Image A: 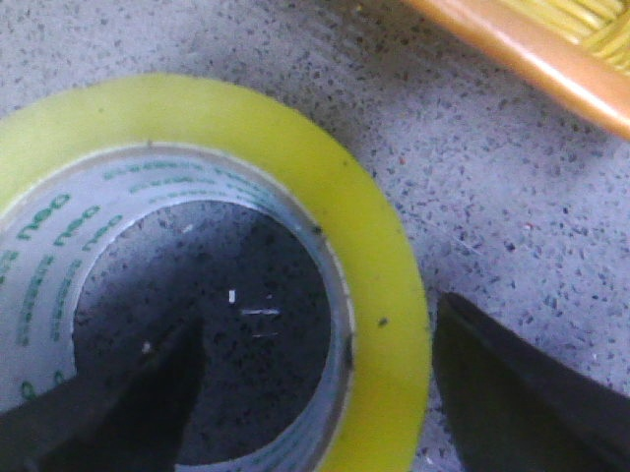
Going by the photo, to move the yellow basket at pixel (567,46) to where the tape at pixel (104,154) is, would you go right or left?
left
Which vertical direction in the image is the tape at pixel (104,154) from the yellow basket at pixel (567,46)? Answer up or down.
down
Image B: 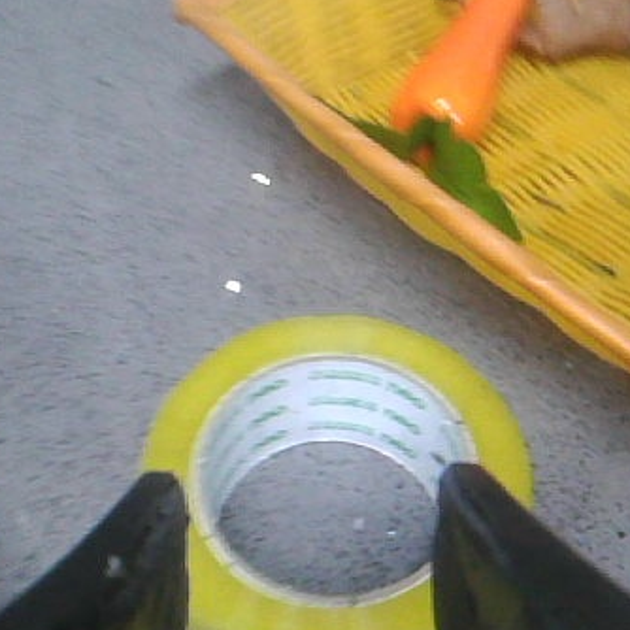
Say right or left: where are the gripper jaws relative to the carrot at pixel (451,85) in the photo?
left
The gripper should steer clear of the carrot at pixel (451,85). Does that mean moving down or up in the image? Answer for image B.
down
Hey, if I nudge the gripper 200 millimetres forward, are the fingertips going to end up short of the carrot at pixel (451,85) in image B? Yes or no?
yes
